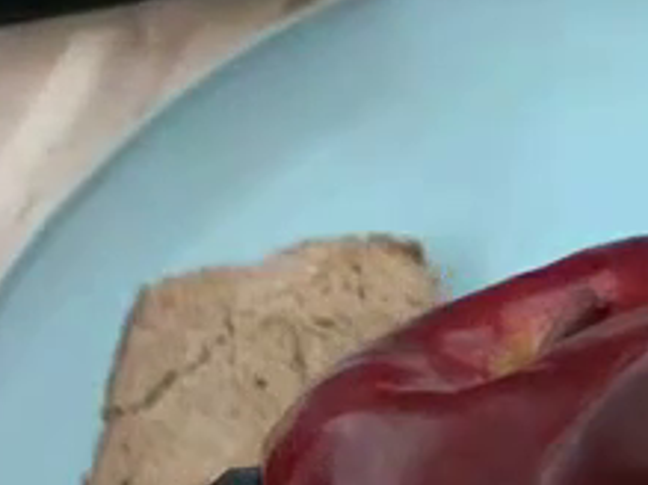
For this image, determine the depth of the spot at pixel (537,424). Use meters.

0.083 meters

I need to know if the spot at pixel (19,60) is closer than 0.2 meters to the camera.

nope

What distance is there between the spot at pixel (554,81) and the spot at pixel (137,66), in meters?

0.157 meters

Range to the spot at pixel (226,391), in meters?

0.217 meters

